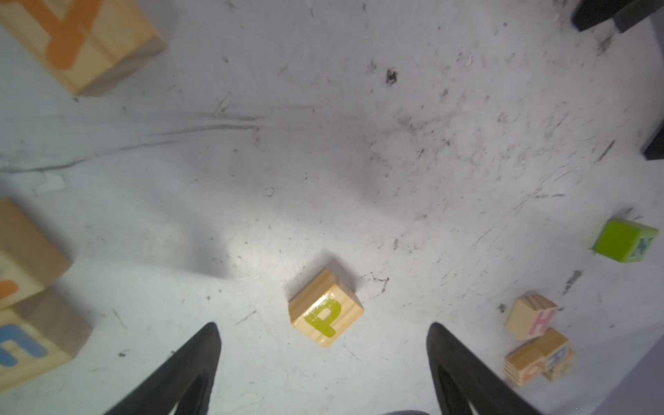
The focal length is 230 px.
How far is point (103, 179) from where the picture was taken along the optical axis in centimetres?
8.7

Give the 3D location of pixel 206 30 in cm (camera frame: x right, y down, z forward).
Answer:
(-4.2, -5.7, 8.1)

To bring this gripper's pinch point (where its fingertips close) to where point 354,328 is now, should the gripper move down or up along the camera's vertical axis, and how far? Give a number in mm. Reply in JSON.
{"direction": "down", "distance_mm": 26}

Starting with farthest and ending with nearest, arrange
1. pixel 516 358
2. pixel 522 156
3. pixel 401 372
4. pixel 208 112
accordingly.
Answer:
pixel 516 358 > pixel 401 372 > pixel 522 156 > pixel 208 112

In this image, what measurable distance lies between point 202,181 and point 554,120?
20.1cm

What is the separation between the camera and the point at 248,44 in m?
0.086

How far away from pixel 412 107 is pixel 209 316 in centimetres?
14.1

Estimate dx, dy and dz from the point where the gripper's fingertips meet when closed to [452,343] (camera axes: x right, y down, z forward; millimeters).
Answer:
(43, -6, -15)

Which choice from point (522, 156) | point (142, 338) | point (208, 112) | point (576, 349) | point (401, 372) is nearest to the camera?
point (208, 112)

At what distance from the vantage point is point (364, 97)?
0.343 feet

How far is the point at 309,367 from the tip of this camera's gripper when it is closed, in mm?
78

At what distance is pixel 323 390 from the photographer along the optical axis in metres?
0.166

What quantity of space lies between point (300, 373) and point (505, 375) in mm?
233

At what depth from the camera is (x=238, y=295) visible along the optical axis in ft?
0.392

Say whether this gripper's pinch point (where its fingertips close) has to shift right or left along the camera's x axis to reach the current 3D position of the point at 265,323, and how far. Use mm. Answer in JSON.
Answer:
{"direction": "left", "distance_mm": 35}

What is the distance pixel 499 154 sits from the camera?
0.456ft

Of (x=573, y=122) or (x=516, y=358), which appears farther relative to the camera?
(x=516, y=358)

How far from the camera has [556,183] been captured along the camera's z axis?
163 mm

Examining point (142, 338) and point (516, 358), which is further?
point (516, 358)

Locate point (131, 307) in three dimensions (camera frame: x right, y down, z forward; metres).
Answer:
(-0.089, 0.044, 0.107)

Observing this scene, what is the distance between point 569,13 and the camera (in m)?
0.120

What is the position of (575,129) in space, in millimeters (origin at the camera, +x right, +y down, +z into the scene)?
(162, -45, 151)

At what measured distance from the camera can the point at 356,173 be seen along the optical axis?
0.116 meters

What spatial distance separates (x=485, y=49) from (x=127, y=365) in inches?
9.01

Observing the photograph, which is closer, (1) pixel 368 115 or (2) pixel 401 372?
(1) pixel 368 115

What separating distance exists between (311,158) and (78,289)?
112 mm

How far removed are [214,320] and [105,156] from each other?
0.275 ft
